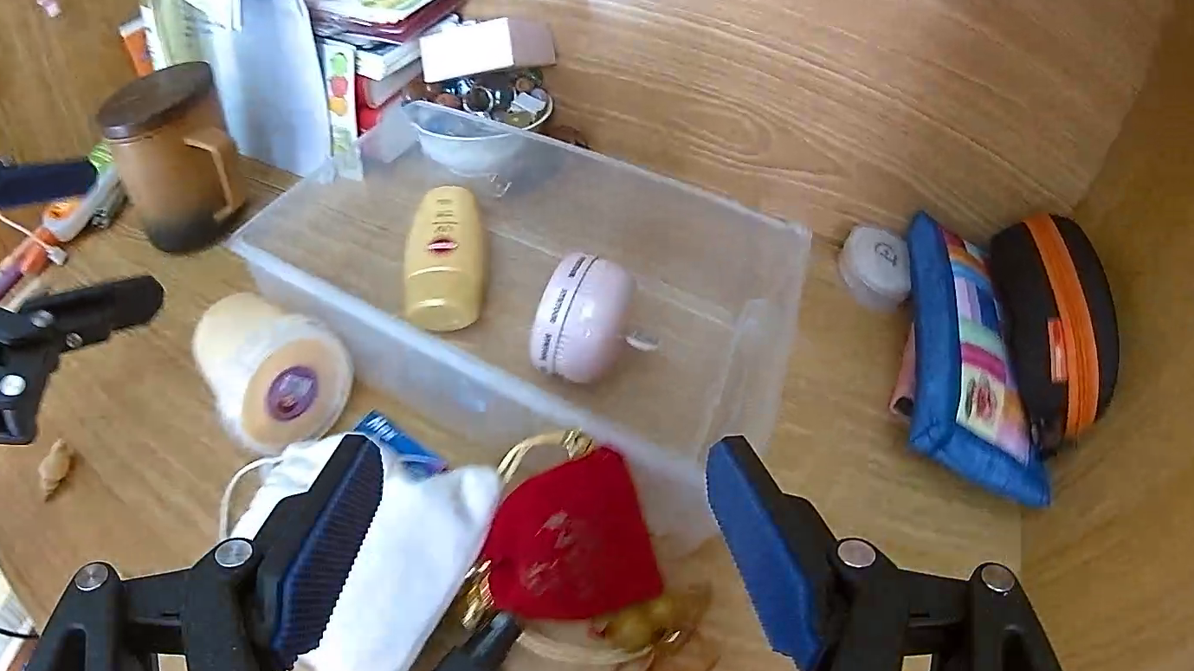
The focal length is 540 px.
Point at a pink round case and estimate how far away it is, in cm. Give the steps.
Location: (583, 318)
Opposite edges: (564, 380), (601, 258)
Span in pixels = sqrt((601 - 564)**2 + (380 - 258)**2) = 127 px
Physical span ~ 5.9 cm
Distance from the camera = focal length * physical span / span in pixels = 540 * 5.9 / 127 = 25.1 cm
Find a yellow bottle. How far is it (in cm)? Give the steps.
Location: (444, 273)
Opposite edges: (403, 257), (489, 261)
Span in pixels = sqrt((489 - 403)**2 + (261 - 257)**2) = 86 px
Physical span ~ 4.9 cm
Distance from the camera = focal length * physical span / span in pixels = 540 * 4.9 / 86 = 30.8 cm
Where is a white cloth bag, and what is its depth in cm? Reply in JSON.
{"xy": [399, 589], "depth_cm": 16.0}
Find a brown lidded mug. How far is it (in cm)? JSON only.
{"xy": [174, 151], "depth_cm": 26.3}
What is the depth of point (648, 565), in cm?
19.0
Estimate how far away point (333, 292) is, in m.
0.214
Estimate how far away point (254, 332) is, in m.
0.209
